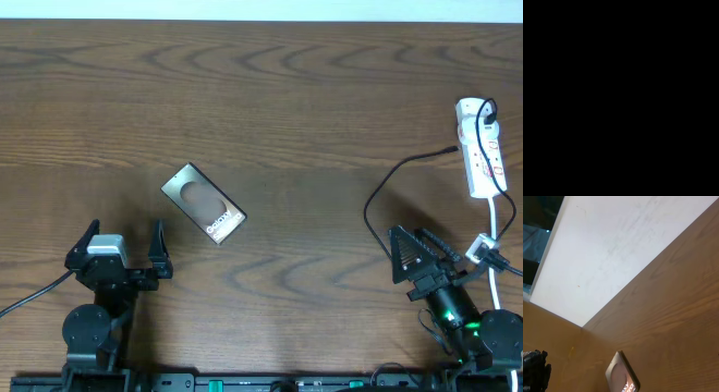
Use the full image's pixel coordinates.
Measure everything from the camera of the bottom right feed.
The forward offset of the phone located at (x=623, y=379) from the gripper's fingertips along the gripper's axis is 22.7 centimeters.
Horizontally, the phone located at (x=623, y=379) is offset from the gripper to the left.
